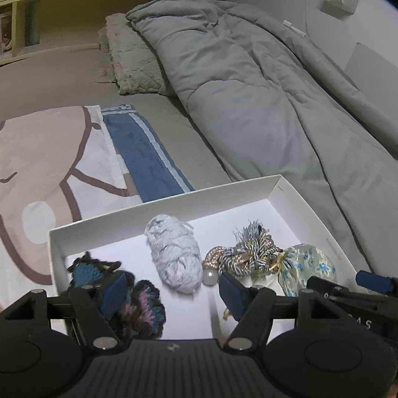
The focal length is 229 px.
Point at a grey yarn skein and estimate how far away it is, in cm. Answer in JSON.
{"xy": [176, 257], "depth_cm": 20.1}
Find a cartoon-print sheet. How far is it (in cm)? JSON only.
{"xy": [5, 184], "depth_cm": 25.8}
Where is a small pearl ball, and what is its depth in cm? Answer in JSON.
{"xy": [210, 277], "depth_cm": 22.6}
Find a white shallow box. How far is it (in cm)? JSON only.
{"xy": [161, 200], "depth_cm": 23.3}
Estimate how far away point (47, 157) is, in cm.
29.5
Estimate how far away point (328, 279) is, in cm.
22.8
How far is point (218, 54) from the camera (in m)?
0.410
